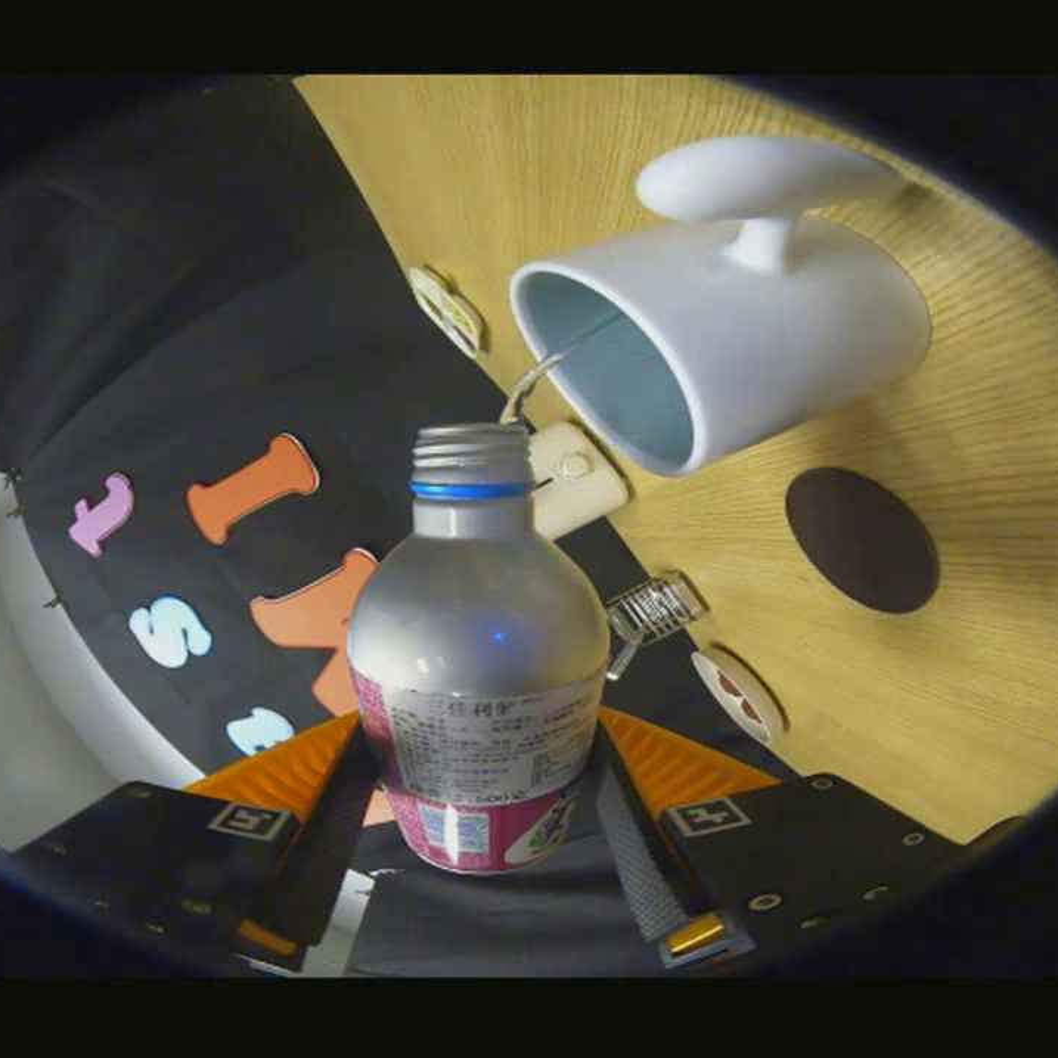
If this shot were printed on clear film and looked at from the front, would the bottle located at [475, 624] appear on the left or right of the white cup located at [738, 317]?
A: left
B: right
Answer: A: left
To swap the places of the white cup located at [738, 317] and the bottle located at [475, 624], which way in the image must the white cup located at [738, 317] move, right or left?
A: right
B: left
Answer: B: left
